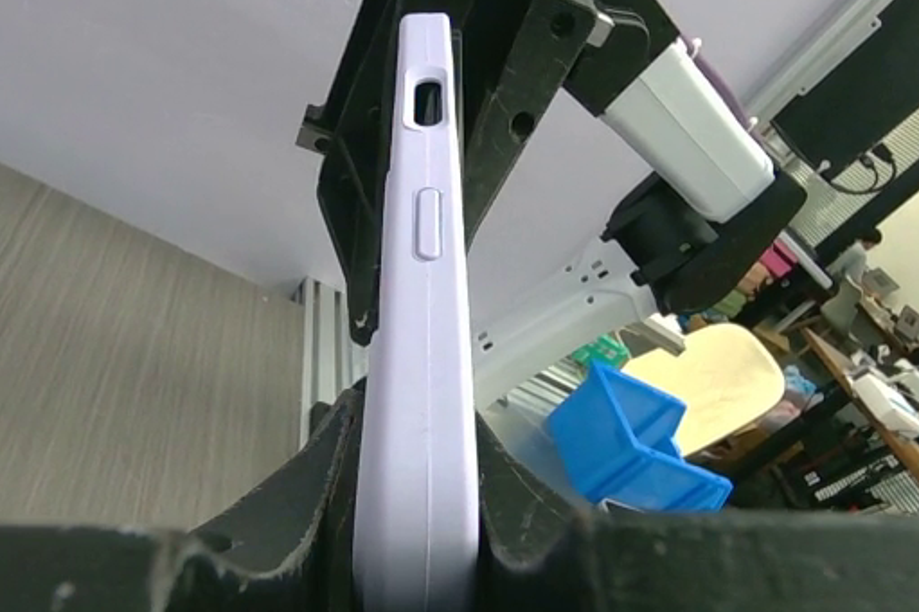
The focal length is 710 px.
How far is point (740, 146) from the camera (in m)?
0.435
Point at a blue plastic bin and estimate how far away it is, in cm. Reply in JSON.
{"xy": [614, 431], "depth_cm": 86.6}
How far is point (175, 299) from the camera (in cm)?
70.0
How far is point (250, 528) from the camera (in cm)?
7.7
